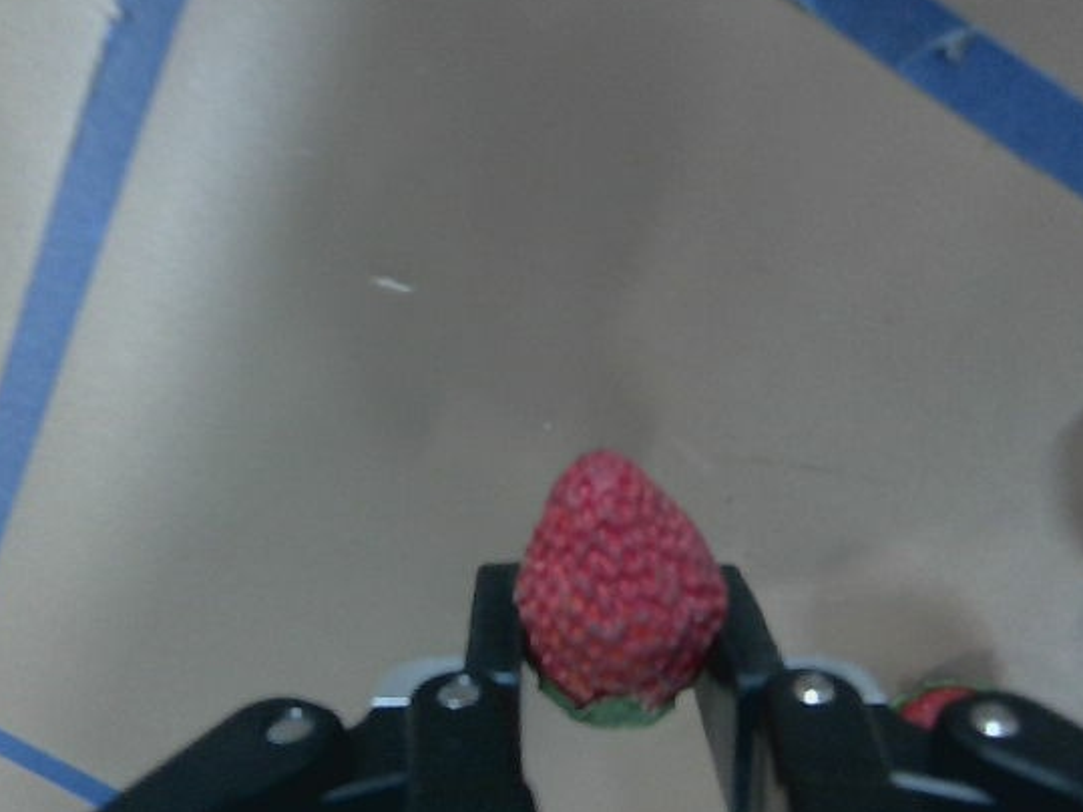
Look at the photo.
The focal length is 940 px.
Query: Please tell me the depth of the strawberry at (621, 593) as seen from the camera.
Result: 13.1 cm
Query: Can I get the width of the strawberry at (621, 593)?
Result: 3.2 cm
